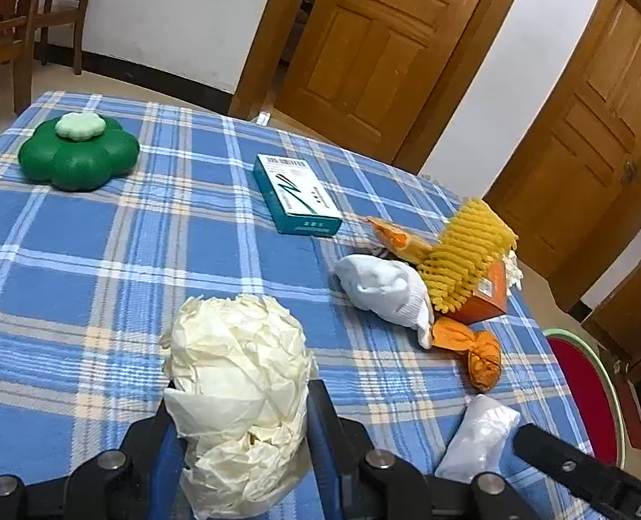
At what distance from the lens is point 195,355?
0.095 metres

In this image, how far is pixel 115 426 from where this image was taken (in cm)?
13.3

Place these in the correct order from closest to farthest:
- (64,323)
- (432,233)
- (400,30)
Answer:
(64,323) → (432,233) → (400,30)

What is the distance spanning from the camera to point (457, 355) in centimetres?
27.0

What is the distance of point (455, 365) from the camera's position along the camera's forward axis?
0.853 feet

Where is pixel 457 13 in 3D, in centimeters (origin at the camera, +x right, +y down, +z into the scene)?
(73.1, -121.9, 147.4)

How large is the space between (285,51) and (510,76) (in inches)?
52.64

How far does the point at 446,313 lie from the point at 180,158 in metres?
0.257

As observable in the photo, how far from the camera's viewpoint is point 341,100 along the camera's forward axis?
1972 mm

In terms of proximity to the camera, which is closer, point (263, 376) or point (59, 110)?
point (263, 376)

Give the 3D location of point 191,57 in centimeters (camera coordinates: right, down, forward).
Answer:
(-61.1, -106.2, 164.2)

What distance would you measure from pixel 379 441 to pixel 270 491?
112 millimetres

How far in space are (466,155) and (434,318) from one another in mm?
1666

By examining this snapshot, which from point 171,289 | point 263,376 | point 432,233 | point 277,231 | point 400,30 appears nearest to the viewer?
point 263,376

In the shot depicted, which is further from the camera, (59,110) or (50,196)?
(59,110)

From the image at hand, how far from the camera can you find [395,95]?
183.7 centimetres

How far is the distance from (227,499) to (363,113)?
2087mm

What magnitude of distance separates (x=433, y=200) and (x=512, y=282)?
17.2 centimetres

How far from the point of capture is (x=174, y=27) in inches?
60.79

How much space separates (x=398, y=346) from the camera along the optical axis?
0.812ft

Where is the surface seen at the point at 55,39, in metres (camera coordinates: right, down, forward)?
(-1.488, -1.401, 1.533)

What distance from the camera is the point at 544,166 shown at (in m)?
1.823

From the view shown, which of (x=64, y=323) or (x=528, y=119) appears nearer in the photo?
(x=64, y=323)
